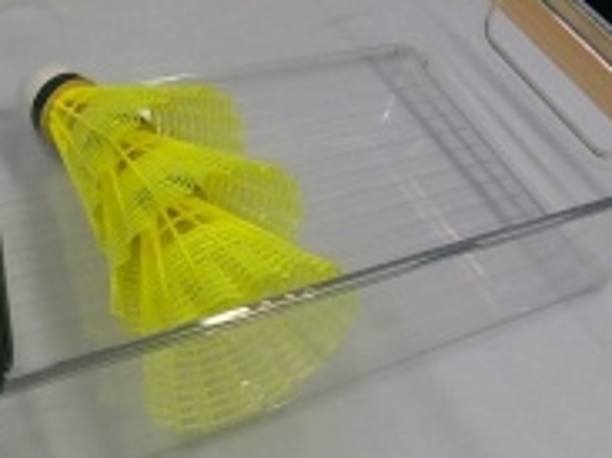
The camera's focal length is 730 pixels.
Operator: Along the optical axis, what's the offset from the surface at (456, 305) to the surface at (21, 11)?
Robot: That's about 5.6 centimetres.
Operator: Of the two, the surface at (506, 392) and the surface at (610, 118), which is closest to the camera?
Robot: Closer: the surface at (506, 392)
Operator: Tell me the distance from the camera to the surface at (342, 215).
Robot: The camera is 28.8 centimetres from the surface at (342, 215).
